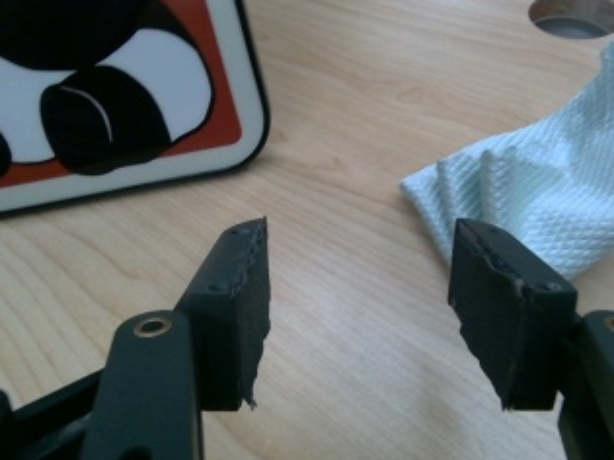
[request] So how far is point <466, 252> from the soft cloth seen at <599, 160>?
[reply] 98 millimetres
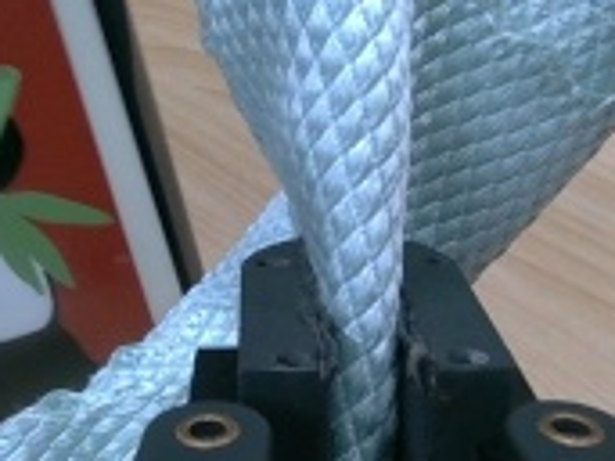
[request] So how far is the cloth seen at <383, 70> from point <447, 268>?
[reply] 27 millimetres
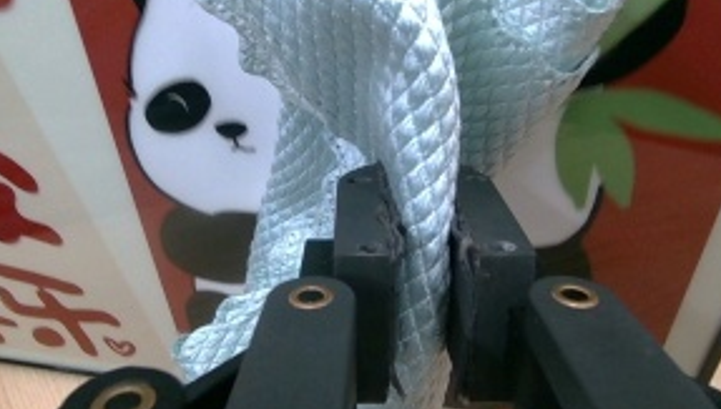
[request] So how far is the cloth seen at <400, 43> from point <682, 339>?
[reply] 108 millimetres
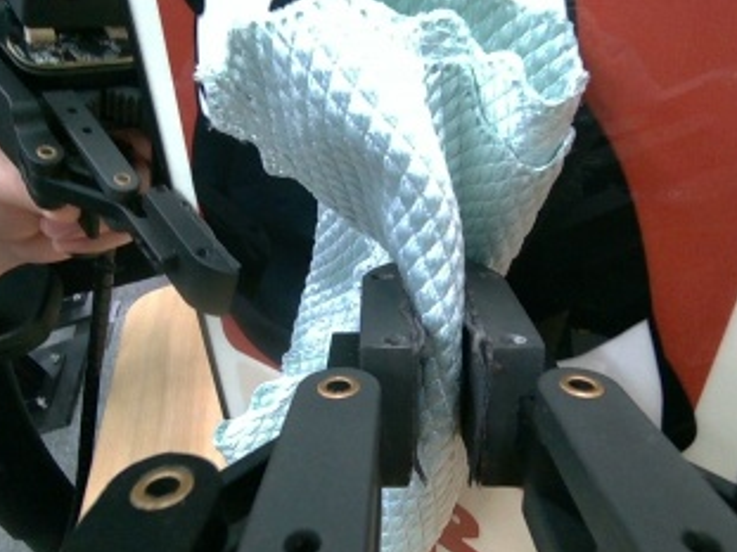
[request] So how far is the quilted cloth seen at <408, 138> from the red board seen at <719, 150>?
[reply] 45 millimetres
